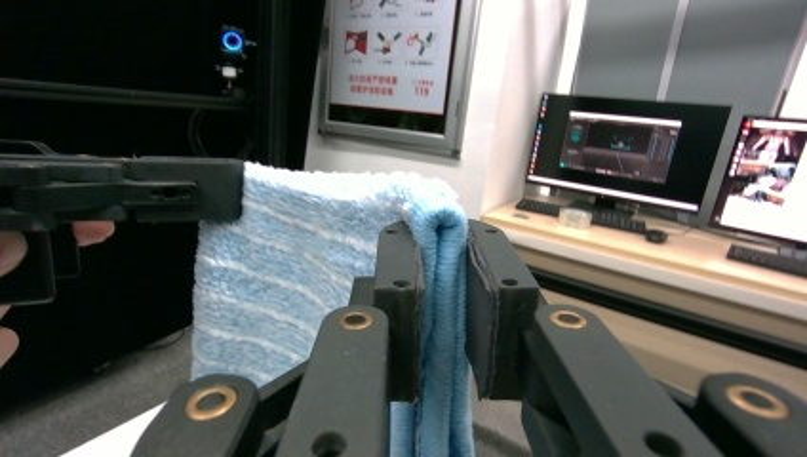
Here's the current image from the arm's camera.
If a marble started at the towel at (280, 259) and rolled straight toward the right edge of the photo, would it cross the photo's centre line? yes
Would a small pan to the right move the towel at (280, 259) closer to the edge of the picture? yes
